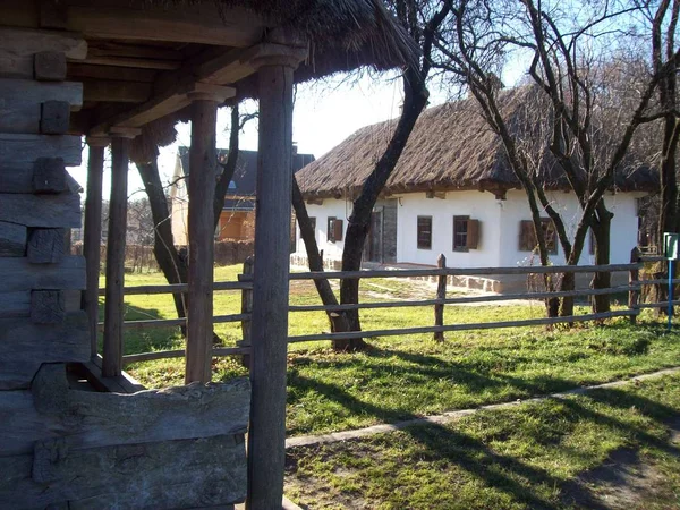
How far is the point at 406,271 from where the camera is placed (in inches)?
376

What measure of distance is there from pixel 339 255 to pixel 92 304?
20.7 m

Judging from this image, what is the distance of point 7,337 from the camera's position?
116 inches

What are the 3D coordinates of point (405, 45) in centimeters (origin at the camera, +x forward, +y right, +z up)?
(378, 34, 108)

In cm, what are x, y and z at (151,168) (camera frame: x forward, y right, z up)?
(1002, -259, 119)

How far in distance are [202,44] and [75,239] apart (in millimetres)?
31740

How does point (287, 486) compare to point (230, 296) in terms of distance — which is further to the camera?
point (230, 296)

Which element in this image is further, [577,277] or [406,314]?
[577,277]

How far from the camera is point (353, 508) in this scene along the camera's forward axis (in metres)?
4.57

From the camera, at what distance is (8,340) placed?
2947mm

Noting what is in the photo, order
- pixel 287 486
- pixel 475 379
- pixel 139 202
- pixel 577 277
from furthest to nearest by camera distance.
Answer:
pixel 139 202 → pixel 577 277 → pixel 475 379 → pixel 287 486

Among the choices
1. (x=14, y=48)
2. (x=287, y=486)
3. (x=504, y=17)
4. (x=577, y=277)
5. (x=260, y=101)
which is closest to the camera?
(x=14, y=48)

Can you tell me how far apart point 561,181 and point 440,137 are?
461 centimetres

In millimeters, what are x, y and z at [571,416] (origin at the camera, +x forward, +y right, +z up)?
(6465, 2053, -1430)

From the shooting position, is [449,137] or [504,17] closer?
[504,17]

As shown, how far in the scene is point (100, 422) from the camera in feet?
10.4

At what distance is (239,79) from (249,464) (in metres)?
2.25

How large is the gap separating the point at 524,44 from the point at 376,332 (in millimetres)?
5158

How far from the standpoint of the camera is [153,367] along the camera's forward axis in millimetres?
8648

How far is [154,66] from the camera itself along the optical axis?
4309 mm

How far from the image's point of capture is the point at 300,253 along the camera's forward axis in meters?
29.4

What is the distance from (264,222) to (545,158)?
15991 mm

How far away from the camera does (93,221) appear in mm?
5883
